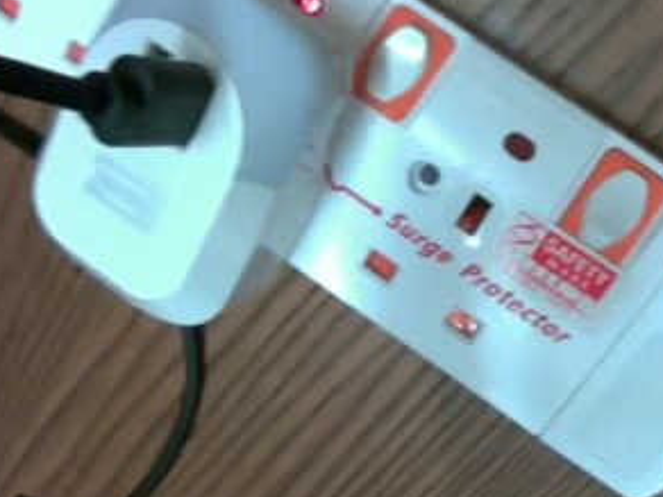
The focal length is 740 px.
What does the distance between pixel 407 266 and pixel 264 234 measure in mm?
35

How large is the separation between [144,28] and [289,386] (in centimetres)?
11.1

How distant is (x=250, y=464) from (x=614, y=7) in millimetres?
160

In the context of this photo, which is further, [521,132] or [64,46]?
[64,46]

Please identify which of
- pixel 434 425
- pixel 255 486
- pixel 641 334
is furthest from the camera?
pixel 255 486

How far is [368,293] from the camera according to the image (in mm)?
169

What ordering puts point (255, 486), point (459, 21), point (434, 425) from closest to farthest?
1. point (459, 21)
2. point (434, 425)
3. point (255, 486)

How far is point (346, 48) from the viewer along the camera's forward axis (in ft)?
0.49

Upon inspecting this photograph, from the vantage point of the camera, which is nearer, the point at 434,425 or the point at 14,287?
the point at 434,425

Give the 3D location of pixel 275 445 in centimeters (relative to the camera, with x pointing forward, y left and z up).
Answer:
(21.9, 1.6, -5.8)

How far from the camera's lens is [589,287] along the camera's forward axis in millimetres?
148

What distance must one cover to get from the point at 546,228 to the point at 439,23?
4.9cm

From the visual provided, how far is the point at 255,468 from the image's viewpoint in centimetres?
22.4

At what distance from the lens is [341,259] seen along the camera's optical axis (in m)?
0.17

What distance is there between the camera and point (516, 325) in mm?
156

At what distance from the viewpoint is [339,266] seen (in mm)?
170

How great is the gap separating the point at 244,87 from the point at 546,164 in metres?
0.06

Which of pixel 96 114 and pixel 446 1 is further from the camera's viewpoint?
pixel 446 1

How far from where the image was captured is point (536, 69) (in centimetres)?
16.8

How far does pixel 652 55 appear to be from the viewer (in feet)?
0.52

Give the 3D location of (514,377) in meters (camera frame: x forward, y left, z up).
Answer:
(0.159, -0.041, -0.029)

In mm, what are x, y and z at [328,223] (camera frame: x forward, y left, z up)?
(168, 0, 6)

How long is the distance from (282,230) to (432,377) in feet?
0.22
